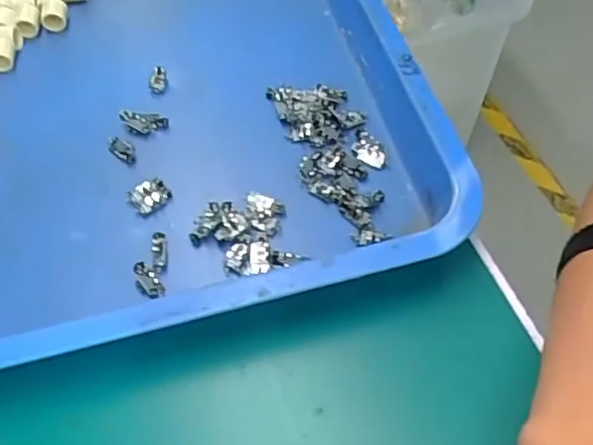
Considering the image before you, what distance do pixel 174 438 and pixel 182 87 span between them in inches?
9.85

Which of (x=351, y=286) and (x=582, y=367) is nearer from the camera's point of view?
(x=582, y=367)

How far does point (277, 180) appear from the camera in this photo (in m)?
0.418

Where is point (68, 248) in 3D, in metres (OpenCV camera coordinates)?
(-0.143, 0.016, 0.398)

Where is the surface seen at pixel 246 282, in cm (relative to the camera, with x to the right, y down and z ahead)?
(-2.7, 3.2, 34.1)

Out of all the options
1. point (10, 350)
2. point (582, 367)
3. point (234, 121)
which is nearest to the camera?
point (582, 367)

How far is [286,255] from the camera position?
0.386 m

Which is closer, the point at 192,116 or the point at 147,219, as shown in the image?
the point at 147,219

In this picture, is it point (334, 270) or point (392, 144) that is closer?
point (334, 270)

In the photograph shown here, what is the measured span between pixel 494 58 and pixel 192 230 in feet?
3.440

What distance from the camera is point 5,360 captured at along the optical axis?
1.070ft

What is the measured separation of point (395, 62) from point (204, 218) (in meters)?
0.169

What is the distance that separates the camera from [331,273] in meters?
0.341

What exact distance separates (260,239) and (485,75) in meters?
1.081

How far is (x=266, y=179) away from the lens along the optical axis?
0.420 meters

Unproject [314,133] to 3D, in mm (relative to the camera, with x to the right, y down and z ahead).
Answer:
(12, -61, 435)

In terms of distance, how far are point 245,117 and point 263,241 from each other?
107mm

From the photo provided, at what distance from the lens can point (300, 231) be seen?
0.397m

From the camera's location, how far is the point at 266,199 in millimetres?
407

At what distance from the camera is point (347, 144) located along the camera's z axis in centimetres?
43.3

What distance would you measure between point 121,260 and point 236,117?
0.434 ft

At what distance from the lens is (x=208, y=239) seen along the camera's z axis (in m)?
0.394

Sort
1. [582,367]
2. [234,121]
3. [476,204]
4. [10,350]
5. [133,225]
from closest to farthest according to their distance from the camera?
1. [582,367]
2. [10,350]
3. [476,204]
4. [133,225]
5. [234,121]
